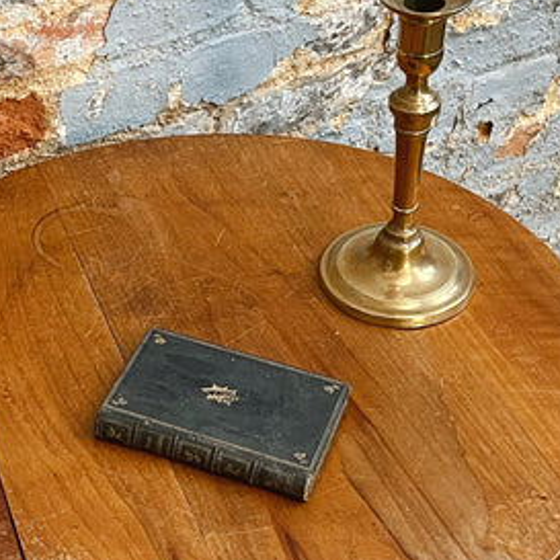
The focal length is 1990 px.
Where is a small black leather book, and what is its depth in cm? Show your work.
Pixel: (224, 411)
Edge pixels: (113, 386), (331, 435)
Span in pixels = √((331 − 113)² + (435 − 386)²) = 223 px
Real span ≈ 14.4 cm
Depth = focal length × real span ÷ span in pixels = 1990 × 14.4 ÷ 223 = 128.5 cm
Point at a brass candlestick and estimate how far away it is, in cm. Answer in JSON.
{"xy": [403, 247], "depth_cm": 138.4}
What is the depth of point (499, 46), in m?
1.76
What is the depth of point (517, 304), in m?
1.39
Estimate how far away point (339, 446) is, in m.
1.29
